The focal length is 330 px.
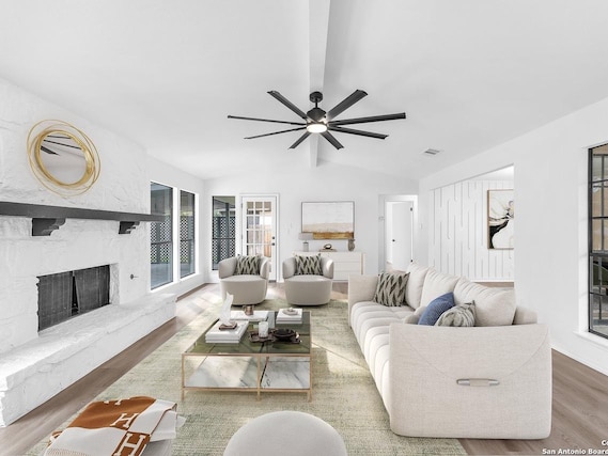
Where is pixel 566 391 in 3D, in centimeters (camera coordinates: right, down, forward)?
(199, 124, 241)

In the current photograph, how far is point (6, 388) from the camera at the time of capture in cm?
212

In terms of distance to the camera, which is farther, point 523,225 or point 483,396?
point 523,225

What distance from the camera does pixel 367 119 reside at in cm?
281

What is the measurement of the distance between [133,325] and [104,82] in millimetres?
2384

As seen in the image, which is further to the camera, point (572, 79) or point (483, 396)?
point (572, 79)

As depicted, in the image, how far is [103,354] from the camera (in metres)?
3.09

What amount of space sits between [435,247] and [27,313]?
6.73 metres

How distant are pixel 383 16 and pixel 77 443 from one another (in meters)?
2.80

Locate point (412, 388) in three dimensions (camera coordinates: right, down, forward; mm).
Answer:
(635, 931, 1886)

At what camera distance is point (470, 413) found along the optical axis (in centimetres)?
186

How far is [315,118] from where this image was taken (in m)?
2.98

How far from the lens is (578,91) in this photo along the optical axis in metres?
2.66

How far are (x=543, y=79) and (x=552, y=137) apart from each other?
3.13 ft

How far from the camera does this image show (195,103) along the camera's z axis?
3.41 m

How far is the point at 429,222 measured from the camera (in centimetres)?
705

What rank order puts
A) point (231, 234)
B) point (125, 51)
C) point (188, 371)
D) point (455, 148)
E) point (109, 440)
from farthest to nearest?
1. point (231, 234)
2. point (455, 148)
3. point (188, 371)
4. point (125, 51)
5. point (109, 440)

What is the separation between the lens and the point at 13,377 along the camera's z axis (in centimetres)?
216

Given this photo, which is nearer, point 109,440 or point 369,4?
point 109,440

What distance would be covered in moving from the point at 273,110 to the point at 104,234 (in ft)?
7.72

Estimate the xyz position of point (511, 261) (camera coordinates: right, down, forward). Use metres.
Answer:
(4.65, 0.74, 7.19)

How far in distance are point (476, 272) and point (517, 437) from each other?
236 inches

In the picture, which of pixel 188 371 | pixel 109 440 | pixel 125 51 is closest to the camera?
pixel 109 440
